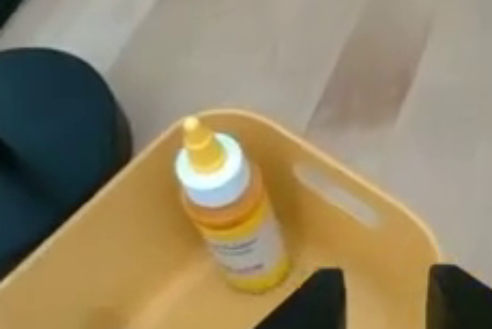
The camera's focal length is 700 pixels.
Estimate the width of the yellow bottle: is it below 2.6 inches? Reply YES or NO.
YES
To bring the yellow-orange rectangular plastic tray seen at (117, 276) over to the yellow bottle, does the robot need to move it down or up in the image?
up
which direction does the yellow bottle need to be dragged to reach the yellow-orange rectangular plastic tray seen at (117, 276), right or left?
left
